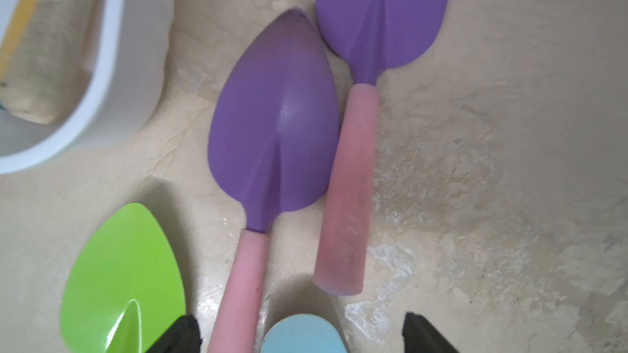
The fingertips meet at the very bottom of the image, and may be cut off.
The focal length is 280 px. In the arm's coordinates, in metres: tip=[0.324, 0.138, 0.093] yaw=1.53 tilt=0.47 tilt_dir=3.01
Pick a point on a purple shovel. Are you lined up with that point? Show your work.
Purple shovel: at (276, 120)
Where the gripper would land: (295, 260)
Gap right in the picture ~ -0.012 m
Gap up in the picture ~ 0.080 m
Picture right, in the arm's axes = (cos(yaw), sin(yaw)) = (cos(1.53), sin(1.53)) = (0.041, 0.999)
Picture up, in the arm's axes = (-sin(yaw), cos(yaw)) = (-0.999, 0.041)
Move = gap right * picture right + gap up * picture up = -0.012 * (0.041, 0.999) + 0.080 * (-0.999, 0.041) = (-0.080, -0.009) m
Target = tip + move = (0.324, 0.138) + (-0.080, -0.009) = (0.244, 0.129) m
Length of the move = sqrt((-0.080)**2 + (-0.009)**2) = 0.081 m
Lined up (within 0.02 m)? 0.081 >= 0.02, so no
